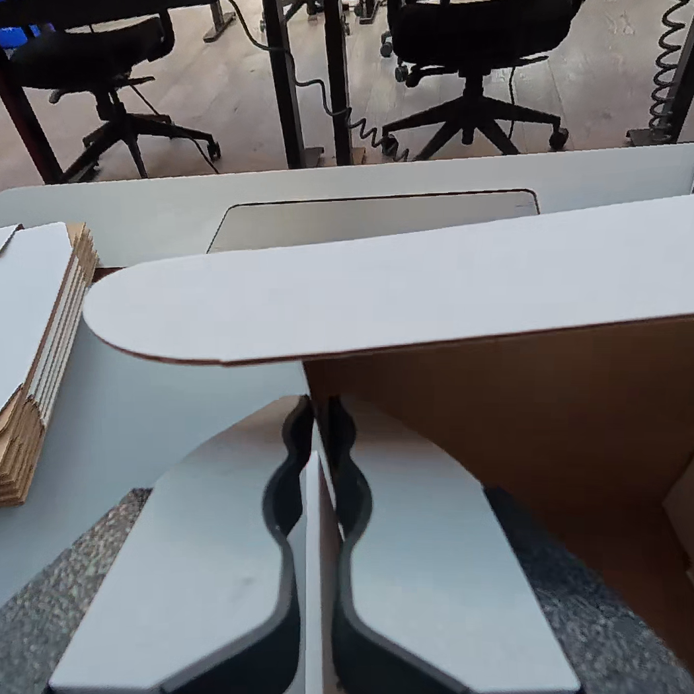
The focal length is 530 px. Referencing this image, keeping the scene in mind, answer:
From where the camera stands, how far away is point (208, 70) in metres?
3.430

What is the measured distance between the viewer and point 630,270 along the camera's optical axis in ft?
0.302

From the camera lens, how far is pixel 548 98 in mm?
2561

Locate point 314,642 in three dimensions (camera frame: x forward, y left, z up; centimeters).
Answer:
(14.7, 1.0, -9.0)

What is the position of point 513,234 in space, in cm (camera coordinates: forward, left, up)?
(10.6, -3.0, 1.9)

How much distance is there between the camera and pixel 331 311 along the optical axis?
92mm

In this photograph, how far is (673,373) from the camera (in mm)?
161

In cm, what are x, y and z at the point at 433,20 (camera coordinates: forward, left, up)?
(182.8, -24.7, 93.7)

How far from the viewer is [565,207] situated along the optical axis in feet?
1.450

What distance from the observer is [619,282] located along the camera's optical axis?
9.0 centimetres

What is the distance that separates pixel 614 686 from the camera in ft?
0.193

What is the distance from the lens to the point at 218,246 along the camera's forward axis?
0.449 meters
